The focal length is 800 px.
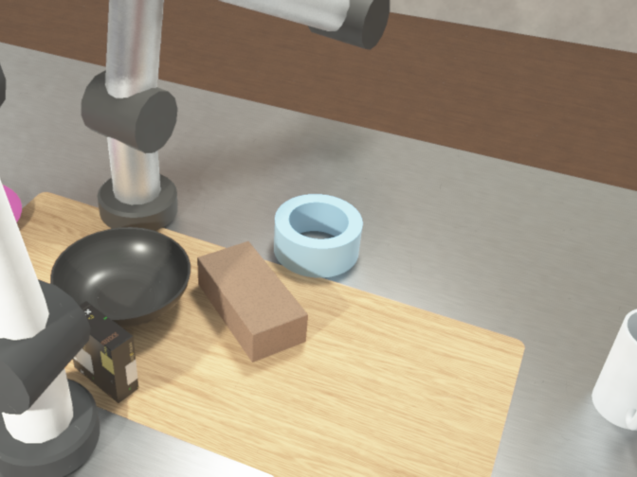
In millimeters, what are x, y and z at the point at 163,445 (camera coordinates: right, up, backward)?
(-154, -206, -790)

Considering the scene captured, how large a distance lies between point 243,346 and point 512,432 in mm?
300

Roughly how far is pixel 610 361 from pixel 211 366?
418 mm

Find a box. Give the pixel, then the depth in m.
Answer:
(252, 301), 0.892 m

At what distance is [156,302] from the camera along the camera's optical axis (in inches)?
36.87

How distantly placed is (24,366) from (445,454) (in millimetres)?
416

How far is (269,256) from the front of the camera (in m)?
1.023

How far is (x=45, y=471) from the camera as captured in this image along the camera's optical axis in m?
0.733

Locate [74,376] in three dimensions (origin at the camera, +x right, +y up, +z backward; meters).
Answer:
(-0.262, -0.148, -0.848)

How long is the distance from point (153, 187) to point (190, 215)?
0.072 meters

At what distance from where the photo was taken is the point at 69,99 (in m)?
1.292

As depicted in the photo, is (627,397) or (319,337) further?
(319,337)

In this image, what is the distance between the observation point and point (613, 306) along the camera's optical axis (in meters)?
0.996

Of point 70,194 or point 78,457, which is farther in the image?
point 70,194

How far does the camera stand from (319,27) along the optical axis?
3.537 ft

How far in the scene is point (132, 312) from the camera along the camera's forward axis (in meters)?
0.921

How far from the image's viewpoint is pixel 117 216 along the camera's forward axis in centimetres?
101.7

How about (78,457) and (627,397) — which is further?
(627,397)
